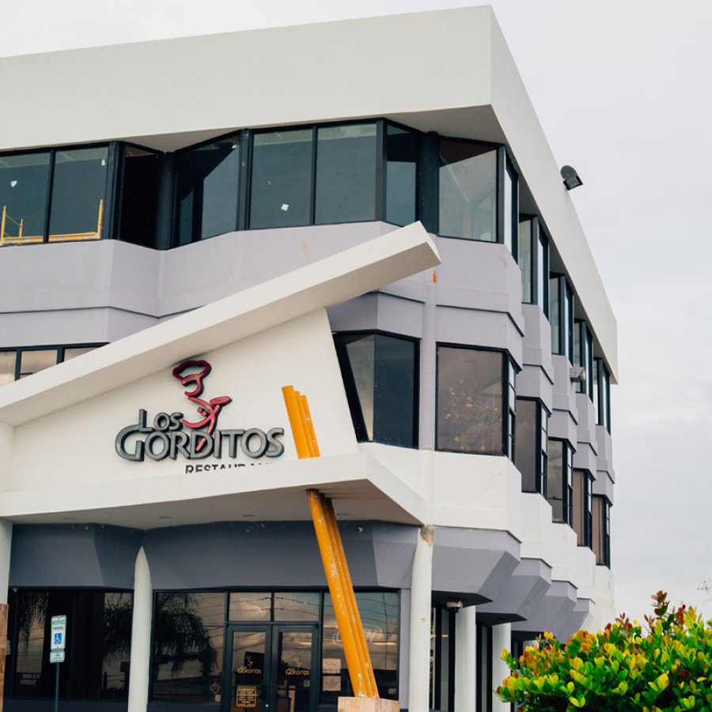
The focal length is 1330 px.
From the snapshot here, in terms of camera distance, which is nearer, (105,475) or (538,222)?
(105,475)

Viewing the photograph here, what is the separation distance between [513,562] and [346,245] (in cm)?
703

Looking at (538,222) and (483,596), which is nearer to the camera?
(483,596)

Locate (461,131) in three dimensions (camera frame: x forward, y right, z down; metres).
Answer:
(26.88, 2.14, -4.55)

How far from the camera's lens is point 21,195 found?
28.6 metres

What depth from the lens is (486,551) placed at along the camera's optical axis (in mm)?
25016

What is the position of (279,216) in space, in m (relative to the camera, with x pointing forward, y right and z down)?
(26.55, -1.53, -2.80)

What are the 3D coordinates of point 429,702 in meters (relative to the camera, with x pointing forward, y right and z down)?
(25.73, 1.44, 6.73)

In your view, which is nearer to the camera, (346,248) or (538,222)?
(346,248)

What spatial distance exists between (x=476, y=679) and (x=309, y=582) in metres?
8.07

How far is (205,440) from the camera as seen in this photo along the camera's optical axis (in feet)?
81.5

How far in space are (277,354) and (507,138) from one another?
22.1 ft

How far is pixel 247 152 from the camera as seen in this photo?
1059 inches

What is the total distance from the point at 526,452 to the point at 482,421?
428 cm

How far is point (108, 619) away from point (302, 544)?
16.3ft

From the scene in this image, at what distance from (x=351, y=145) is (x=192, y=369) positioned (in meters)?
5.49

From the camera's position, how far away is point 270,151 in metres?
26.9

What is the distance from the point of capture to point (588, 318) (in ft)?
131

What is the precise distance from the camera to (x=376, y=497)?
22.4 m

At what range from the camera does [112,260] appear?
27.5m

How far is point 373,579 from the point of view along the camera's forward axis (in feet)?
79.3
